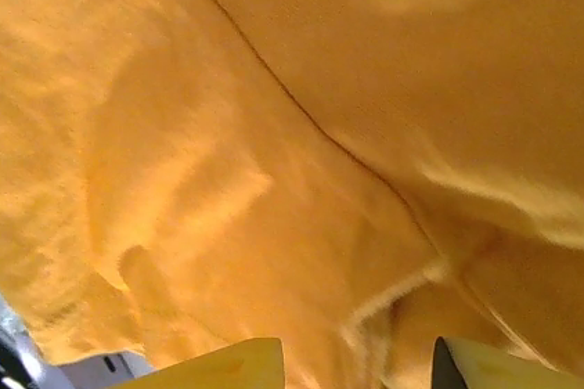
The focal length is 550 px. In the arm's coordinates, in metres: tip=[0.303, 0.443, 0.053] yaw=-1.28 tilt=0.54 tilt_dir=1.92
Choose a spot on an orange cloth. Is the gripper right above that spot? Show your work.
Orange cloth: pixel (370, 323)
Going straight down, the gripper lands at: (410, 299)
Offset right in the image ~ -0.009 m
Offset up in the image ~ -0.011 m
Image right, in the arm's axes = (cos(yaw), sin(yaw)) = (cos(-1.28), sin(-1.28)) = (0.287, -0.958)
Image up, in the arm's axes = (-sin(yaw), cos(yaw)) = (0.958, 0.287)
Move = offset right * image right + offset up * image up = -0.009 * (0.287, -0.958) + (-0.011) * (0.958, 0.287) = (-0.013, 0.005) m
New position = tip + move = (0.303, 0.443) + (-0.013, 0.005) = (0.290, 0.448) m
Distance to move = sqrt((-0.013)**2 + 0.005**2) = 0.014 m
Lined up (within 0.02 m)? 0.014 < 0.02, so yes
